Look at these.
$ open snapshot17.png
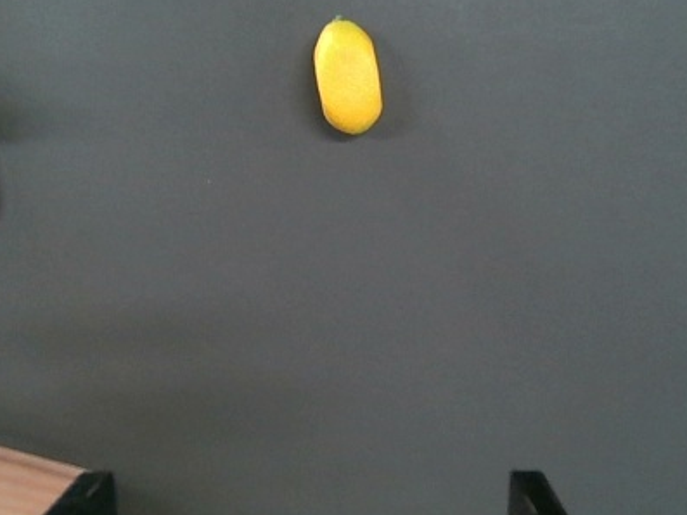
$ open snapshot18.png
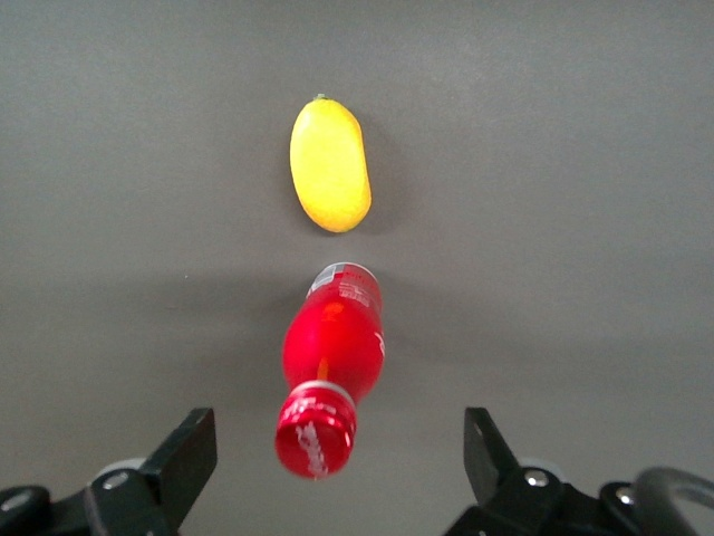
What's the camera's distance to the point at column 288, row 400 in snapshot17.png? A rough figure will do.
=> It's about 0.57 metres away.
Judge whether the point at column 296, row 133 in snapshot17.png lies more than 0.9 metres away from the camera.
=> nope
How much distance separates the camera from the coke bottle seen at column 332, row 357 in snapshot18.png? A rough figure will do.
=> I'd say 0.18 metres.
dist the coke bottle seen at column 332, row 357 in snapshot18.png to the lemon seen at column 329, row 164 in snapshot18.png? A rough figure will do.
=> About 0.12 metres.
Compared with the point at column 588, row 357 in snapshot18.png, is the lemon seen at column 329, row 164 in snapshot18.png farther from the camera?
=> nope
